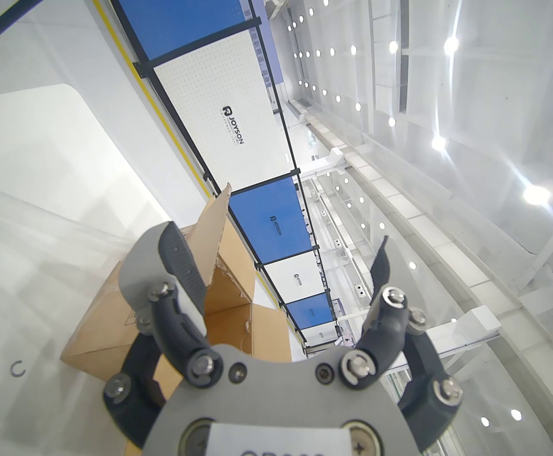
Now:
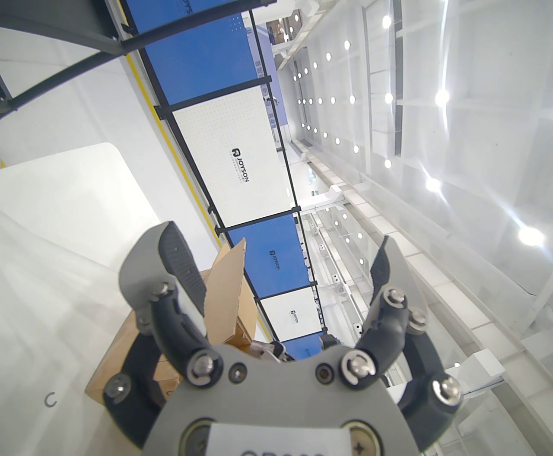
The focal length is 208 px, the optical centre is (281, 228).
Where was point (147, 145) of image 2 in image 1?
[129, 106]
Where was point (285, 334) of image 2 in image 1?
[289, 296]
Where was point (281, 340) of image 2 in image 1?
[285, 302]
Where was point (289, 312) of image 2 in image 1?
[292, 276]
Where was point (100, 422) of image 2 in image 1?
[83, 391]
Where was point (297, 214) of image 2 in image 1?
[297, 179]
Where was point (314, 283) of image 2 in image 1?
[316, 247]
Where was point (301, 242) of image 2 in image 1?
[303, 209]
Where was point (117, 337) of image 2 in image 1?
[96, 299]
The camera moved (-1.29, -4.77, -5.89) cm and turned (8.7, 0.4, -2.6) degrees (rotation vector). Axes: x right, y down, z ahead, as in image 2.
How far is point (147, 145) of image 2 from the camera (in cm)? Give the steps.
In image 1: (129, 106)
Lens distortion: too large to triangulate
Depth ~ 173.8 cm
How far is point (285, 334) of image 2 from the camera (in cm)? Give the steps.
In image 1: (289, 296)
Lens distortion: small
With the camera's turn undone = (289, 296) rotated by (-8.7, -0.4, 2.6) degrees = (284, 333)
Parallax in x = 284 - 285 = -1 px, too small to triangulate
Depth ~ 420.8 cm
